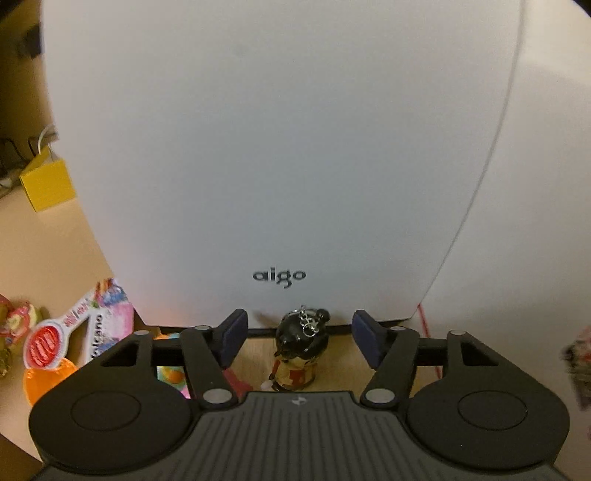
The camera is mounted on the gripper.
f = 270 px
Depth to pixel 470,434, please. Seen from the camera, pixel 470,434 lies at a depth of 4.0 centimeters.
Please verify whether the lens is less than 30 centimeters from pixel 331,356. Yes.
Pixel 188,446: less than 2 centimeters from camera? No.
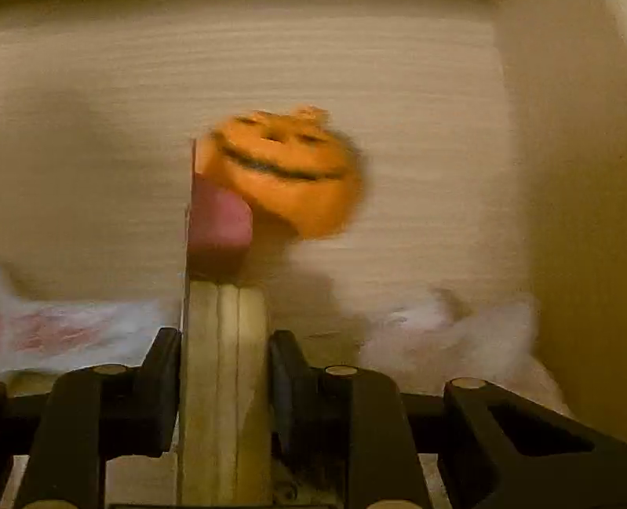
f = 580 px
Depth to pixel 213,419, please. Seen from the camera, pixel 213,419 lies at a depth of 12.3 centimeters.
Please verify whether the lens is less than 7 centimeters from pixel 296,408. No.
Pixel 621,457: less than 5 centimeters from camera? No.
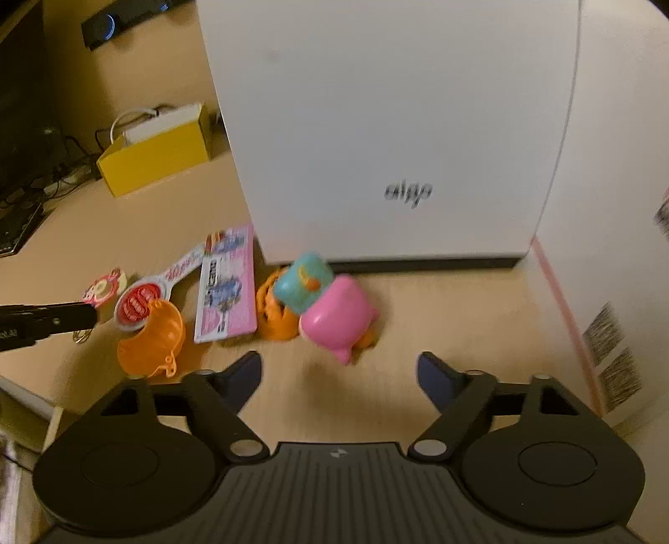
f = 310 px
Depth to pixel 238,103, please. Seen from the camera, pixel 238,103 lies at a depth of 15.3 centimeters.
Please verify whether the lens is less than 30 centimeters from pixel 302,109. Yes.
Pixel 164,359: less than 30 centimeters from camera? Yes.
